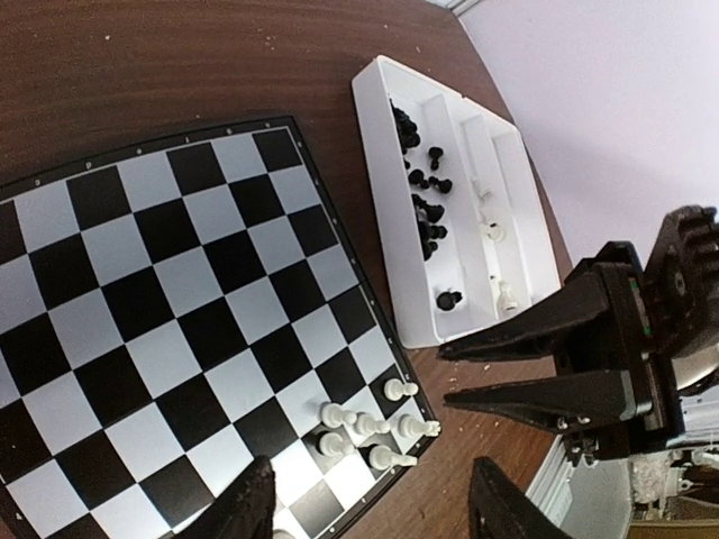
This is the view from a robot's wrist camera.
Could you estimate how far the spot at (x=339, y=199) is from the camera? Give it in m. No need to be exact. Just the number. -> 0.30
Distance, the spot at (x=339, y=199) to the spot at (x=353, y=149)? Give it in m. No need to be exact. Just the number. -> 0.06
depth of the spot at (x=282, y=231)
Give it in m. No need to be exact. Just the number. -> 0.24
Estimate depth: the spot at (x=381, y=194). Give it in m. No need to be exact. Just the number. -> 0.31
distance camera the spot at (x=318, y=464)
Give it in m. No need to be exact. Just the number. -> 0.22
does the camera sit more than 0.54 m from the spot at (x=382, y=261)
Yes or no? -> No
